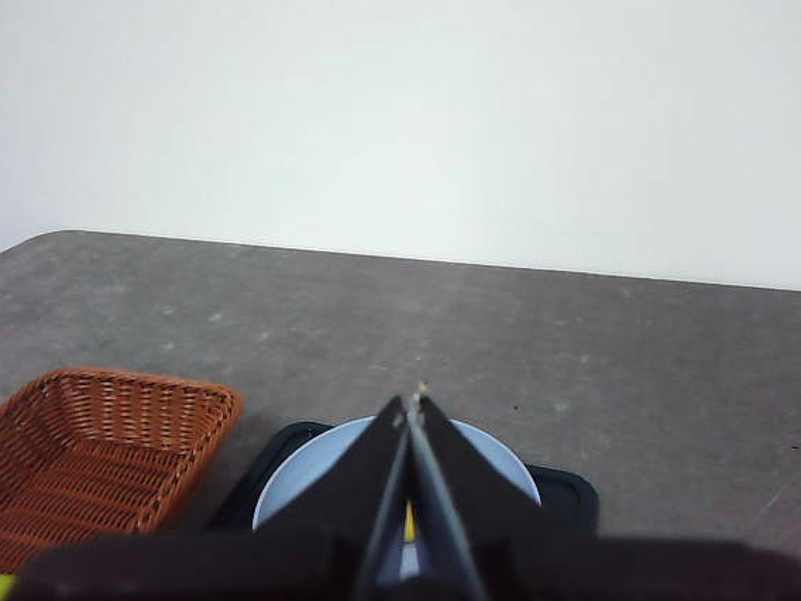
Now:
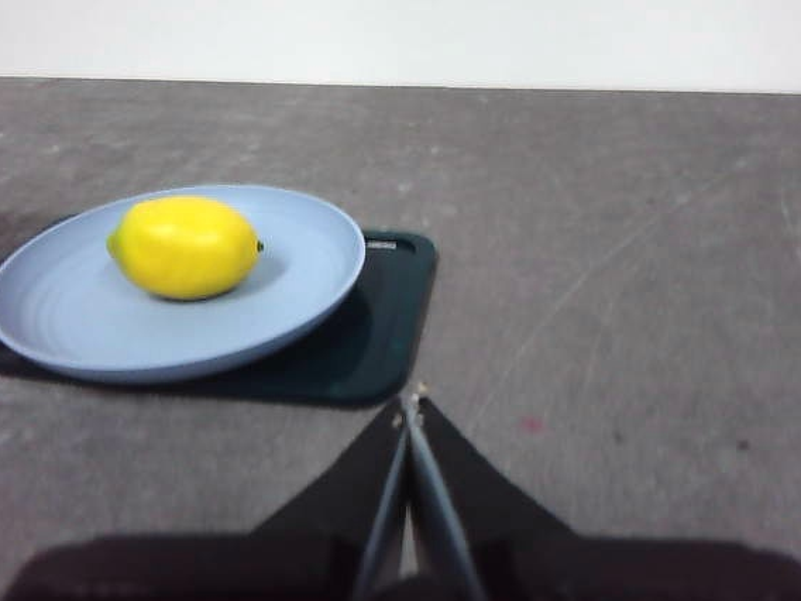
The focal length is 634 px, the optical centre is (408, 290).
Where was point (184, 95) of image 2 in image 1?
[359, 273]
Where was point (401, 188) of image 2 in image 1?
[558, 407]
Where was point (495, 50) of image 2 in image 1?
[638, 246]
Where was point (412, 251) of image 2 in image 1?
[577, 499]
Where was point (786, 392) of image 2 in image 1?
out of view
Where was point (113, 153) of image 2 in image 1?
[311, 344]
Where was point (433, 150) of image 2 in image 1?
[583, 359]
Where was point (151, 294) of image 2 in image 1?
hidden
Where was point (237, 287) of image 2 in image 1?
hidden
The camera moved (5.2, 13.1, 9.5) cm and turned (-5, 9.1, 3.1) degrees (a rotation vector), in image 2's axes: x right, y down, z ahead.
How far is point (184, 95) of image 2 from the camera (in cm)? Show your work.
Same point in image 1: (359, 273)
Lens distortion: small
With the camera's turn undone = (359, 273) rotated by (5, -9.1, -3.1) degrees = (253, 222)
Parallax in y = 222 - 95 = 127 px
Pixels from centre = 222 - 290 = -68 px
Depth = (focal length × move down - pixels from centre × move ahead) / parallax = (634 × 13.1 - (-68) × 9.5) / 127 = (8305.4 - (-646)) / 127 = 8951.4 / 127 = 70.5 cm
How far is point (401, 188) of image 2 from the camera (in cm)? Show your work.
Same point in image 1: (558, 407)
Lens distortion: small
With the camera's turn undone = (558, 407) rotated by (5, -9.1, -3.1) degrees = (458, 343)
Parallax in y = 343 - 188 = 155 px
Pixels from centre = 343 - 290 = 53 px
Depth = (focal length × move down - pixels from centre × move ahead) / parallax = (634 × 13.1 - 53 × 9.5) / 155 = (8305.4 - 503.5) / 155 = 7801.9 / 155 = 50.3 cm
